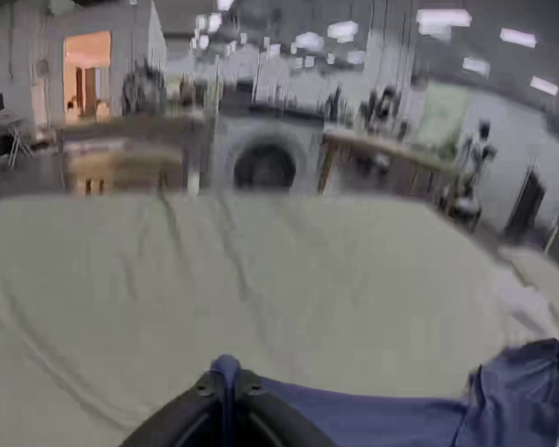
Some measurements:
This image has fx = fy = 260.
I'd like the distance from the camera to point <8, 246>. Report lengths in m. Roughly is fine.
approx. 0.32m
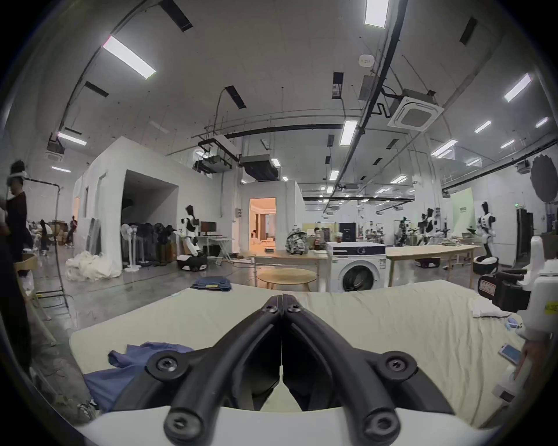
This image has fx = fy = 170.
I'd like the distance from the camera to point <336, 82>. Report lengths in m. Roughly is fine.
approx. 3.60m
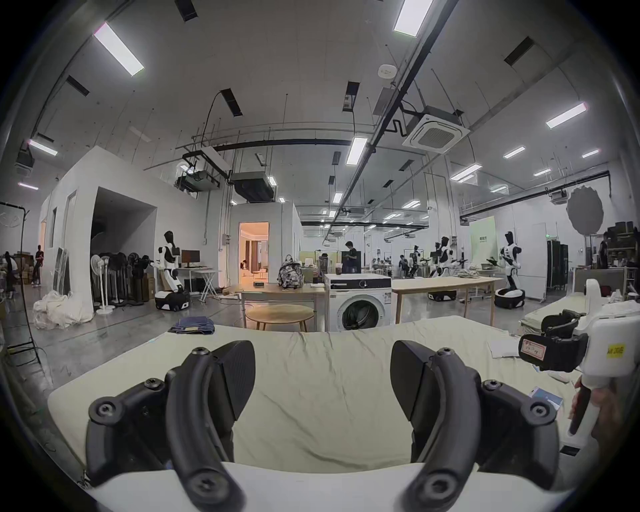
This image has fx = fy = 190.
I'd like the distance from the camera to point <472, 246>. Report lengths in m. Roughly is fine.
approx. 4.52m
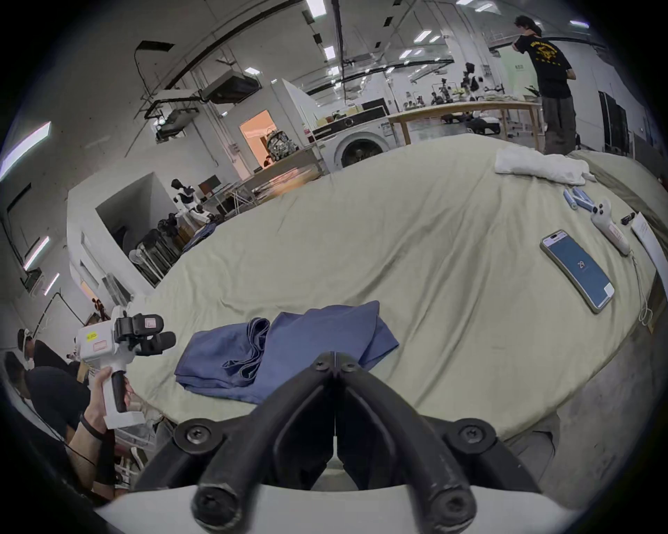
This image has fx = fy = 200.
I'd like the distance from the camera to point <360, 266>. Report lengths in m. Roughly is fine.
approx. 0.35m
